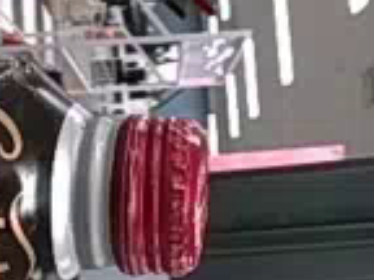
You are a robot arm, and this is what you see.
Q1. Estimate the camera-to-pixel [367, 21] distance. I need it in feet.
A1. The camera is separated from pixel [367, 21] by 14.1 ft.

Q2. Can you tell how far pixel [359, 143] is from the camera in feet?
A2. Measured from the camera, pixel [359, 143] is 14.1 ft away.

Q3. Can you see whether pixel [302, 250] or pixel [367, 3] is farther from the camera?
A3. Of pixel [302, 250] and pixel [367, 3], the one with the larger depth is pixel [367, 3].

